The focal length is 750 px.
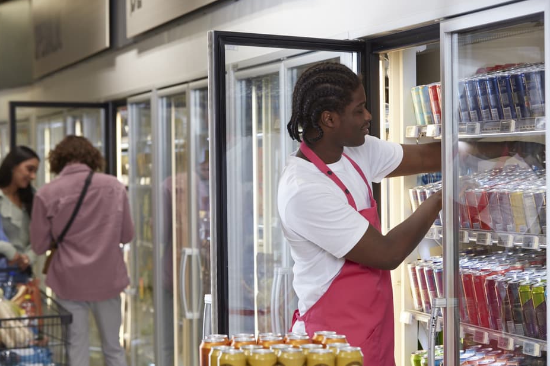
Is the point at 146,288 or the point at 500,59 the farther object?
the point at 146,288

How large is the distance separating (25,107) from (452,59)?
4.29 m

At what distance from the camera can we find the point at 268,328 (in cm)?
355

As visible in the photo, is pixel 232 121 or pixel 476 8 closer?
pixel 476 8

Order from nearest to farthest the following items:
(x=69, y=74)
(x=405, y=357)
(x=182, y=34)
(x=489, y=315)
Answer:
(x=489, y=315) < (x=405, y=357) < (x=182, y=34) < (x=69, y=74)

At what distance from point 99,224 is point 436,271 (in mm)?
2579

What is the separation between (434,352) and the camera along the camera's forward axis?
279cm

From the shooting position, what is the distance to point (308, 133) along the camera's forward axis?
275 centimetres

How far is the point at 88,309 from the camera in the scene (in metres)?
5.15

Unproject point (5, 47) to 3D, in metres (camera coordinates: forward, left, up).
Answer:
(11.69, 4.20, 2.12)

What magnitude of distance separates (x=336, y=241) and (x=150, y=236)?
12.0 feet

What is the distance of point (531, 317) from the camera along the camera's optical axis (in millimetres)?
2662

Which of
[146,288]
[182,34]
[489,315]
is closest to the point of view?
[489,315]

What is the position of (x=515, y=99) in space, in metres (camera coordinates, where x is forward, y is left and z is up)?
(2.68, -0.86, 0.30)

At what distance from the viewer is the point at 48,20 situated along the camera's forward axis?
26.3 ft

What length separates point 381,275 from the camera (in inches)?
109

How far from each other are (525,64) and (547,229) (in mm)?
593

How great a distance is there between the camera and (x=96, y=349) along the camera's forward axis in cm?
693

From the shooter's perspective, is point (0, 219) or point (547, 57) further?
point (0, 219)

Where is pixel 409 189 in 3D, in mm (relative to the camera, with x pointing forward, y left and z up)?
(3535, -633, -31)

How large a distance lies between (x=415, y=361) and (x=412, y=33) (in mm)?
1467

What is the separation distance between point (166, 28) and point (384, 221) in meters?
2.62

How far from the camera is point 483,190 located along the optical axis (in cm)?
283
